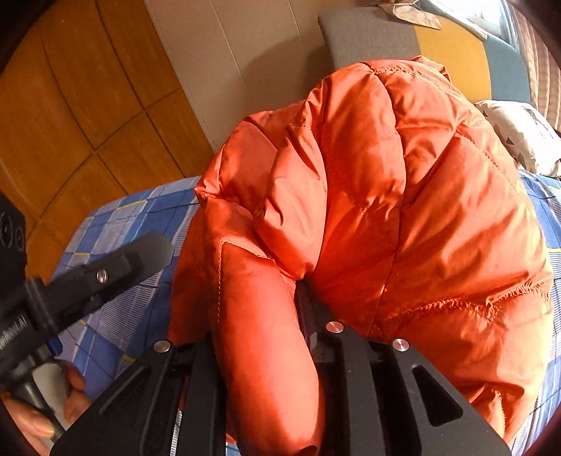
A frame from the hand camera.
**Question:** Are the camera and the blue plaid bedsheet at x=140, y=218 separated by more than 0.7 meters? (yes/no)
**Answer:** No

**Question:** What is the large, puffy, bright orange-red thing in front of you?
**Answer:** A quilted puffer jacket or similar padded item

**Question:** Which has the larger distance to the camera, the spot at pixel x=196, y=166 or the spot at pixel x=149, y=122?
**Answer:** The spot at pixel x=196, y=166

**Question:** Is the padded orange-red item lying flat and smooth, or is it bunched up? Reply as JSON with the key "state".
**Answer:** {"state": "bunched up"}

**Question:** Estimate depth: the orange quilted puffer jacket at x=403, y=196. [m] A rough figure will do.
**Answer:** 0.10 meters

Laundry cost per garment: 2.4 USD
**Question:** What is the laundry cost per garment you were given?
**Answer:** 2.4 USD

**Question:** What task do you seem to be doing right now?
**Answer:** Handling a puffy padded garment over a bed, perhaps to fold or arrange it.

